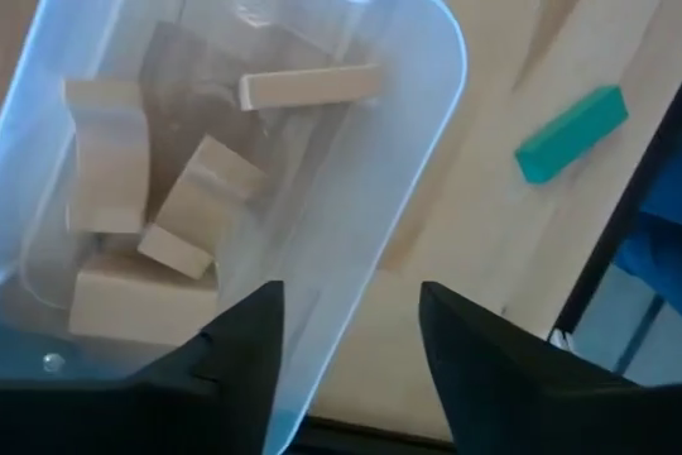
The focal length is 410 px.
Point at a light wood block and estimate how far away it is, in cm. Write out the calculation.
Pixel: (311, 87)
Edge pixels: (240, 93), (382, 81)
Apparent span = sqrt((382 - 240)^2 + (93 - 81)^2) = 143 px
True span ≈ 6.7 cm
Distance = focal length * true span / apparent span = 410 * 6.7 / 143 = 19.2 cm
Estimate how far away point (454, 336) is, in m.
0.09
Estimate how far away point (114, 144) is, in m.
0.17
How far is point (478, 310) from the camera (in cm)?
8.8
